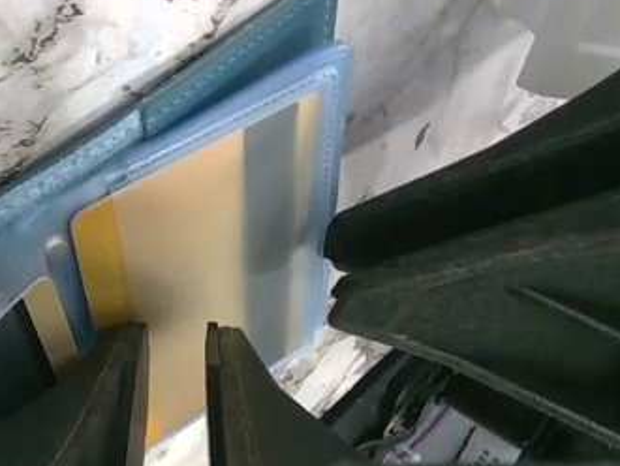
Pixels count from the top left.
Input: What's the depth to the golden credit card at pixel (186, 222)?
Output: 138 mm
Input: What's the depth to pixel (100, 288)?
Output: 128 mm
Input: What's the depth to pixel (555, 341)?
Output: 159 mm
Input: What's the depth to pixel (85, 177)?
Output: 115 mm
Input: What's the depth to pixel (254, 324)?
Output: 181 mm
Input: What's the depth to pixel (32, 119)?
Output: 105 mm
